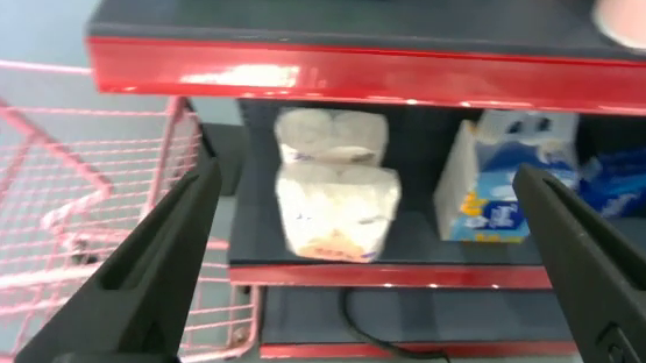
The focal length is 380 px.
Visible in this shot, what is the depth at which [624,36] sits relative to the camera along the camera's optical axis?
27.4cm

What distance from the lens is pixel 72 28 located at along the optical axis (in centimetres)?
115.0

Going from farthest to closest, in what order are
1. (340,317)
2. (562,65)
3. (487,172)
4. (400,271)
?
1. (340,317)
2. (400,271)
3. (487,172)
4. (562,65)

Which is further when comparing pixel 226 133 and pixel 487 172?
pixel 226 133

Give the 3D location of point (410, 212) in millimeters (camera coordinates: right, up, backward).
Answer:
(161, -57, -696)

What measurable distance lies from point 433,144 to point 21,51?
129.9cm

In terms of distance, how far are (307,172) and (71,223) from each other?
851 mm

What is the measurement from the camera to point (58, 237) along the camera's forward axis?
1.06 metres

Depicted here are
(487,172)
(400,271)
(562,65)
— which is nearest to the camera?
(562,65)

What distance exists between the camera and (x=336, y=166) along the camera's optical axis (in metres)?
0.56

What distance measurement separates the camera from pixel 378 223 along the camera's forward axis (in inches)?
21.61

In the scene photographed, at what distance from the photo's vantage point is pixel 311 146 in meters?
0.58

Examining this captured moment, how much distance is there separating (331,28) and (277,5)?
5.0cm

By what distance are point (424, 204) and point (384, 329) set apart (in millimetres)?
477

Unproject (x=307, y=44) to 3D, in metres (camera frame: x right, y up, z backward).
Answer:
(-0.011, 0.100, -0.281)

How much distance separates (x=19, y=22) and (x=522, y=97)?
1419 mm

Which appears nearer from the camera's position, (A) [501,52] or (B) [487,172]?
(A) [501,52]

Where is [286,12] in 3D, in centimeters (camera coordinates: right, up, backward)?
(-2.7, 13.0, -29.6)

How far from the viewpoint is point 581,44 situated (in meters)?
0.28

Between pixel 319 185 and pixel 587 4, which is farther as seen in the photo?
pixel 319 185

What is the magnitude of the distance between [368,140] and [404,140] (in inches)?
8.39

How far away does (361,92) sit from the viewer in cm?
29.4

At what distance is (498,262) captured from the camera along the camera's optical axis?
25.47 inches
